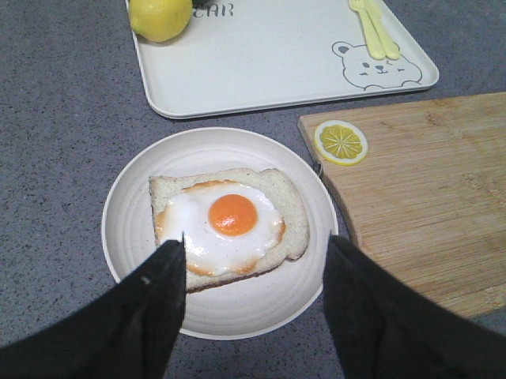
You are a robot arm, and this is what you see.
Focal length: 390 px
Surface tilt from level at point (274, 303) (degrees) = 28
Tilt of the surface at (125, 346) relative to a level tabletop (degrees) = 77
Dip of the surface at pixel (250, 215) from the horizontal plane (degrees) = 13
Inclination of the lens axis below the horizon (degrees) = 57
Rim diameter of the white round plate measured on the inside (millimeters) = 188
